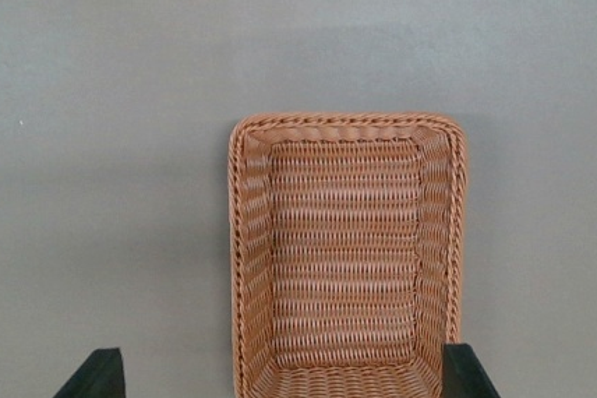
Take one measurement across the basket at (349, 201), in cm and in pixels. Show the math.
Physical size ≈ 23.6 cm
Opposite edges: (233, 267), (459, 267)
Size in the image = 459 - 233 = 226 px
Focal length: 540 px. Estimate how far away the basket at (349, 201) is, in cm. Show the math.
Distance from the camera = focal length · physical size / size in the image = 540 · 23.6 / 226 = 56.4 cm
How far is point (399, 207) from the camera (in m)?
0.604
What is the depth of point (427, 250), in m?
0.595
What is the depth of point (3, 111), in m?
0.596
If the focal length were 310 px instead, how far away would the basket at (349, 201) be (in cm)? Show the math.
Distance from the camera = focal length · physical size / size in the image = 310 · 23.6 / 226 = 32.4 cm
